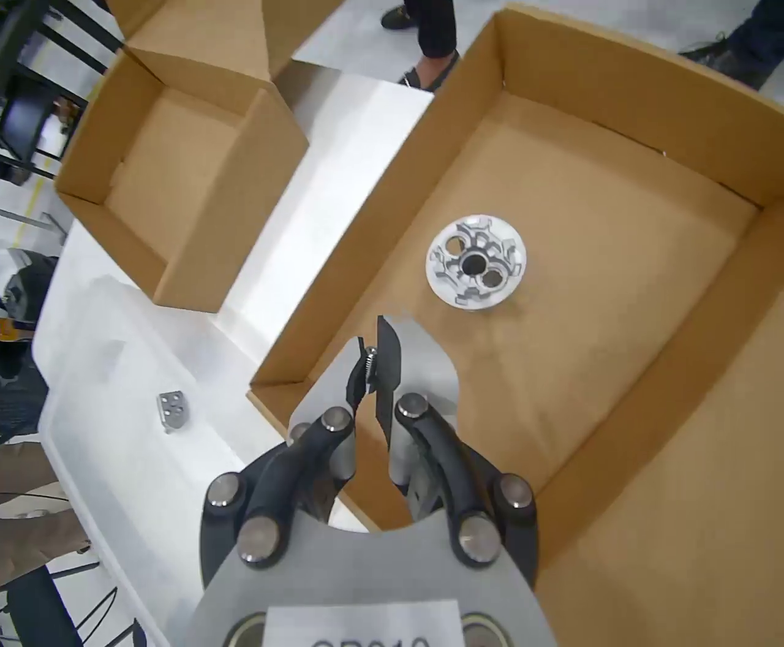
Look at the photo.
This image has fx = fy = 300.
If this photo were rotated 90 degrees clockwise, would the round metal flange at (474, 263) be below or above the small grey bracket at (173, 407)? -> below
Using a heat-style depth colormap where near is light and far is dark, would the round metal flange at (474, 263) or the small grey bracket at (173, 407) be the lighter patch? Answer the round metal flange at (474, 263) or the small grey bracket at (173, 407). -> the round metal flange
To make the round metal flange at (474, 263) as far from the camera as the small grey bracket at (173, 407), which way would the round metal flange at (474, 263) need to move, away from the camera or toward the camera? -> away from the camera
Which of the small grey bracket at (173, 407) or the round metal flange at (474, 263) does not have the other one to its left, from the camera's view? -> the small grey bracket
